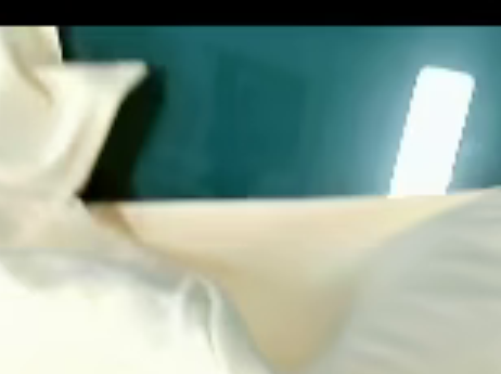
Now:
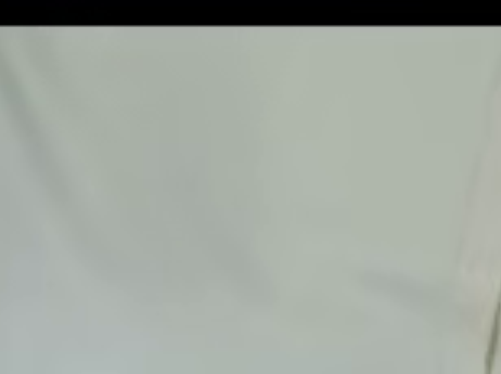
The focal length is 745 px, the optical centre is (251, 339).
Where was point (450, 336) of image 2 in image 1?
out of view
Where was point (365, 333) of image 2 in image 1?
out of view
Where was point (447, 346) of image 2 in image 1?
out of view
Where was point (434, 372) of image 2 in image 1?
out of view
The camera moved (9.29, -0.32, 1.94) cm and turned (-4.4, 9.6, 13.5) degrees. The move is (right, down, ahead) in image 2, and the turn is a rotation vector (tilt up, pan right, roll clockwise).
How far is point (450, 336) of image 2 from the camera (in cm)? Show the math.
Same point in image 1: out of view, so can't triangulate
Estimated depth: about 30.5 cm
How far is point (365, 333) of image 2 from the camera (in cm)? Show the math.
Same point in image 1: out of view, so can't triangulate
Estimated depth: about 31.6 cm
